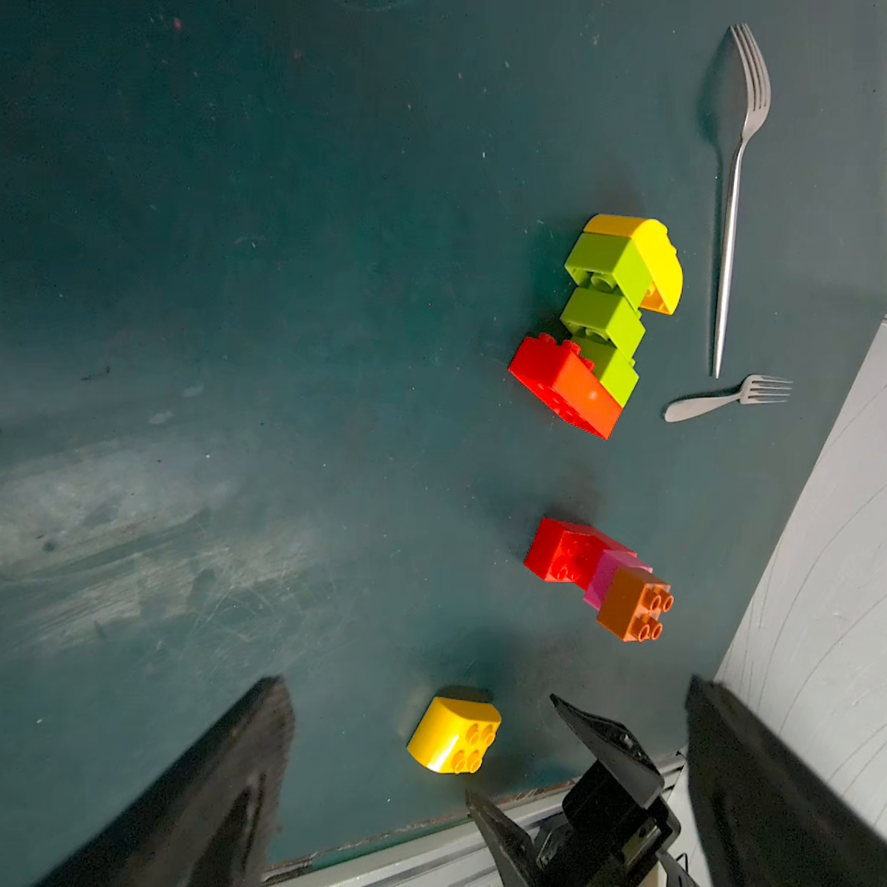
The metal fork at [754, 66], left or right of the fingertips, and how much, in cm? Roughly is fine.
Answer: Right 16 cm.
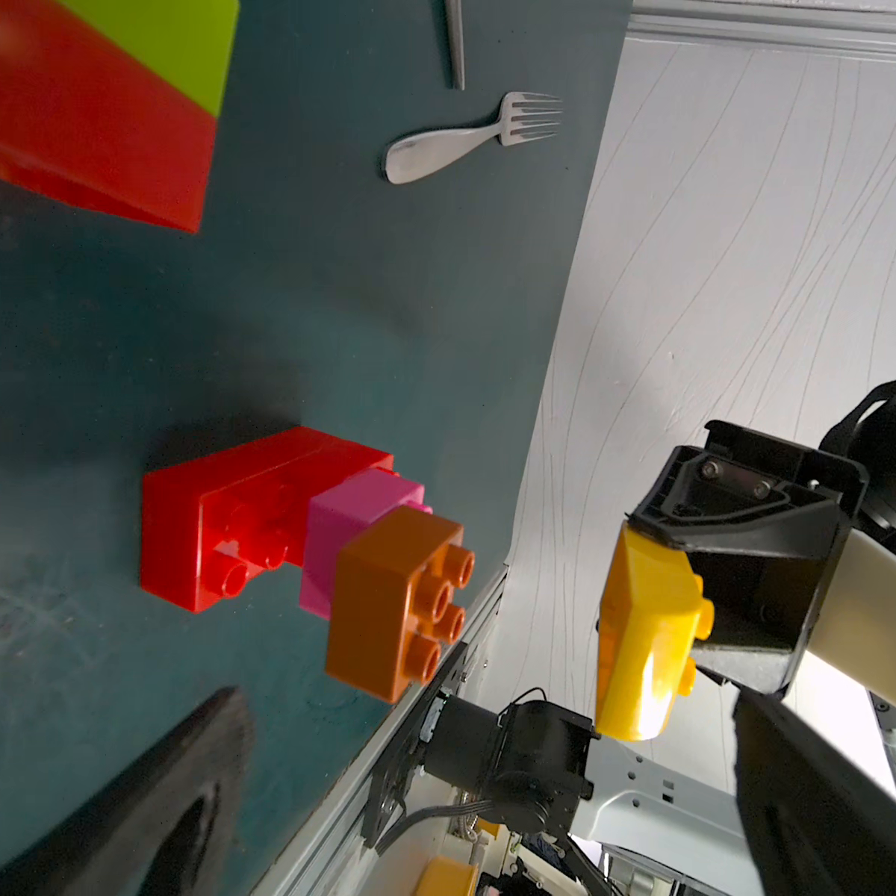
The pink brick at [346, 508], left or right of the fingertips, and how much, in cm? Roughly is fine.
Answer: Left 4 cm.
